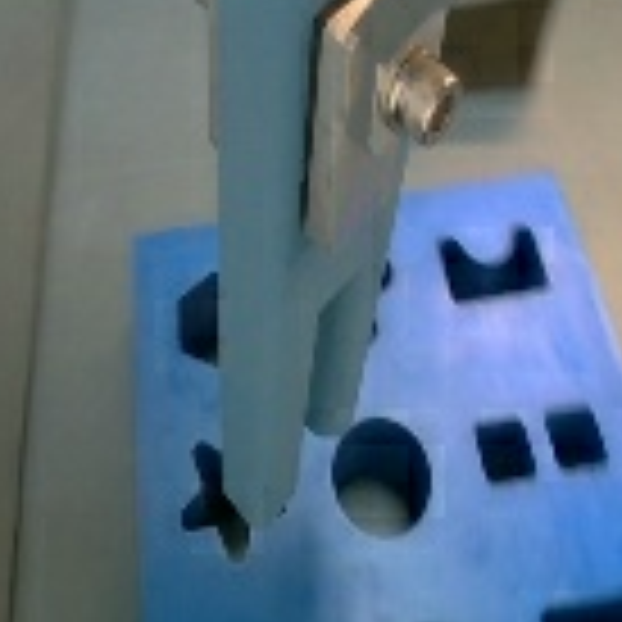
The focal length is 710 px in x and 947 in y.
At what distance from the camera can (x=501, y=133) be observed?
0.47m

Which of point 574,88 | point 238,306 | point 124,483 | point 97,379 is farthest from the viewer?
point 574,88

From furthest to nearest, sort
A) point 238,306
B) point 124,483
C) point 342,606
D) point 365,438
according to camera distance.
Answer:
point 124,483 → point 365,438 → point 342,606 → point 238,306

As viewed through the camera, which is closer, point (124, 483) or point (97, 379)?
point (124, 483)

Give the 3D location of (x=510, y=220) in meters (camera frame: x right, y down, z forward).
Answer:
(0.103, -0.035, 0.378)

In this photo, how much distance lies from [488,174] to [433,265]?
117 mm

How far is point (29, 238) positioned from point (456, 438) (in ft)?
0.85

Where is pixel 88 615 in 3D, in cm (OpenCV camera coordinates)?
(-10.6, 10.9, 33.2)

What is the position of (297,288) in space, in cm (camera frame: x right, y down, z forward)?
(-0.3, -0.4, 16.8)

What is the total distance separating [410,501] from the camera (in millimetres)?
351

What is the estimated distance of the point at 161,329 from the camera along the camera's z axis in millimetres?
343

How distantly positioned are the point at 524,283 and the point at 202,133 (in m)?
0.22

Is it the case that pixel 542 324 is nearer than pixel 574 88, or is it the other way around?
pixel 542 324

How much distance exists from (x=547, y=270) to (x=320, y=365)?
0.19 m

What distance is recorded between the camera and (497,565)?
30.0 centimetres

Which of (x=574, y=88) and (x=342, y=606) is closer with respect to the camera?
(x=342, y=606)

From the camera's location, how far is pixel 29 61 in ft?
1.51

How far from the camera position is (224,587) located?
29.1cm

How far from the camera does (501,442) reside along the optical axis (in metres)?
0.34

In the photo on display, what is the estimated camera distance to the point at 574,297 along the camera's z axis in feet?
1.18

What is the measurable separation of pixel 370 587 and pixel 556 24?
36.3 cm

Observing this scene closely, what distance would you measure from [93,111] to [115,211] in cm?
7.2

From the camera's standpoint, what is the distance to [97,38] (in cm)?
50.7
